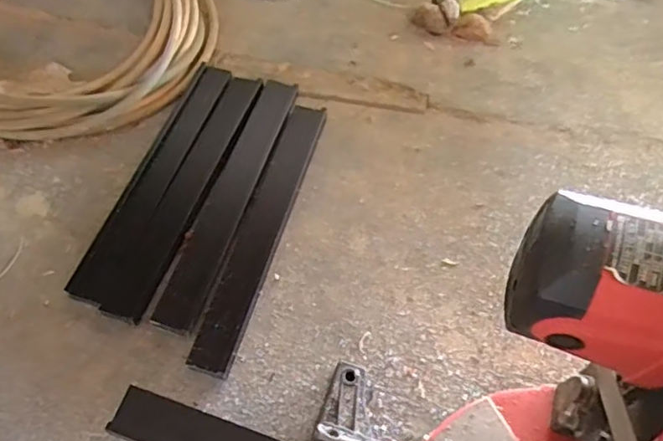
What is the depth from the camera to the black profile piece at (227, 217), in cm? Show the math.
Opposite edges: (283, 83), (169, 328)
True span across the view ≈ 33.5 cm
Span in pixels = √((283 − 169)² + (328 − 83)²) = 270 px
Focal length ≈ 590 px
Distance from the camera = focal length × true span / span in pixels = 590 × 33.5 / 270 = 73.2 cm
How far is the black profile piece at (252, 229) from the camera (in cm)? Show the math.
Opposite edges: (308, 108), (205, 371)
True span across the view ≈ 34.1 cm
Span in pixels = √((308 − 205)² + (371 − 108)²) = 282 px
Distance from the camera = focal length × true span / span in pixels = 590 × 34.1 / 282 = 71.3 cm
